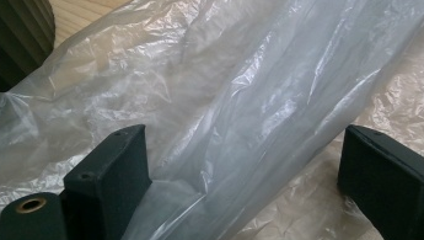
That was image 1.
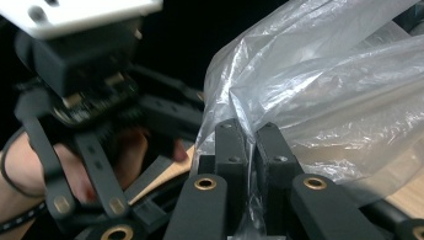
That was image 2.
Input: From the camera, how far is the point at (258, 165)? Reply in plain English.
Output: The depth is 8.6 cm.
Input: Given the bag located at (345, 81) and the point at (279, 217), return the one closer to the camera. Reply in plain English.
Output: The point at (279, 217) is the nearer one.
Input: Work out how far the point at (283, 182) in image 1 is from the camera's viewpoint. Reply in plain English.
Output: Looks like 9.9 cm.
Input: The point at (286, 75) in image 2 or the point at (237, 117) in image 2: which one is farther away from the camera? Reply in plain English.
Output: The point at (286, 75) in image 2 is more distant.
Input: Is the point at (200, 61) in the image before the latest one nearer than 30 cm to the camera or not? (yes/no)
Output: yes
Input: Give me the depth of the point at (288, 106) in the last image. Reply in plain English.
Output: 12.2 cm or so.
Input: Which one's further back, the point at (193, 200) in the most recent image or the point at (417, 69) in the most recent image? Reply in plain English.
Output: The farther one is the point at (417, 69) in the most recent image.
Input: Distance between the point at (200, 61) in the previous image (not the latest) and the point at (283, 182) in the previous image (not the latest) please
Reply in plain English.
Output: Somewhere around 6.9 cm.
